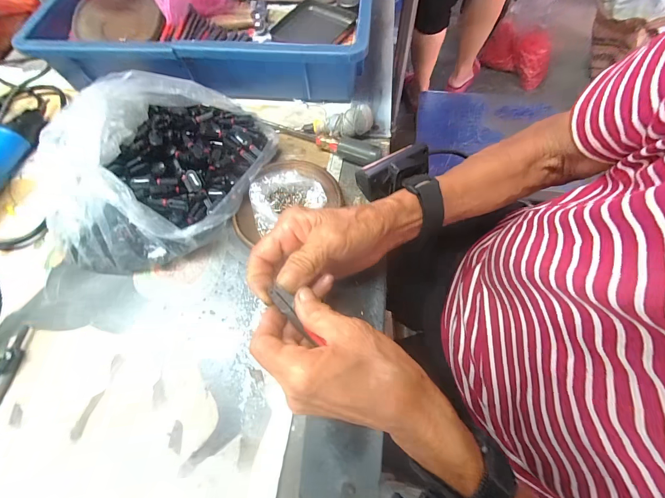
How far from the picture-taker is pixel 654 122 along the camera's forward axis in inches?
7.49

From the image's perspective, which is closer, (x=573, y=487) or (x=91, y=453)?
(x=573, y=487)

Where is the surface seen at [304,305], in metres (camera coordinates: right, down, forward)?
(-0.019, 0.039, 0.208)

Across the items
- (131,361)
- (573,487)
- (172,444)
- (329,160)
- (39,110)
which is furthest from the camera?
(39,110)

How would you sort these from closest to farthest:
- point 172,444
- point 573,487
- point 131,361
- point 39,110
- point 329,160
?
point 573,487
point 172,444
point 131,361
point 329,160
point 39,110

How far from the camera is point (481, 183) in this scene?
277mm

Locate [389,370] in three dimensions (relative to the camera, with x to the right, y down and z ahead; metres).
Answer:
(0.031, 0.066, 0.165)

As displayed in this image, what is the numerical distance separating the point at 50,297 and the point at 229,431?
233mm

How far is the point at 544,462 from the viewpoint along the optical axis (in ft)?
0.754

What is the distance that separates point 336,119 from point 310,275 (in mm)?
218

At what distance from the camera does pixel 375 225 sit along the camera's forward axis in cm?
23.2

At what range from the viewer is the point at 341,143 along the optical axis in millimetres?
347

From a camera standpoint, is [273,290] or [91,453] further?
[91,453]

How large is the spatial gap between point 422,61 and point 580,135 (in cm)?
95.9

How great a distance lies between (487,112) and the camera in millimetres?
1032

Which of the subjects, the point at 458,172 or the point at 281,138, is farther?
the point at 281,138

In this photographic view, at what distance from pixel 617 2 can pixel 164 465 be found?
5.018 feet

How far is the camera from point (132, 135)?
321mm

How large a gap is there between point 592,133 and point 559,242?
9.0cm

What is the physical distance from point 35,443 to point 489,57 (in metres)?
1.602

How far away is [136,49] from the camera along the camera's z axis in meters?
0.348

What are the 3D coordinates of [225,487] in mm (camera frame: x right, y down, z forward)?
(-83, 184, 236)

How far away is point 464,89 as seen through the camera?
1202 millimetres
